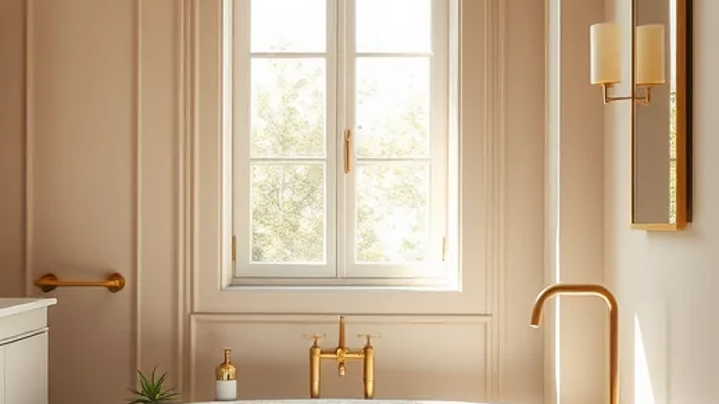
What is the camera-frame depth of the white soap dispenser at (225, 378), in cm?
373.2
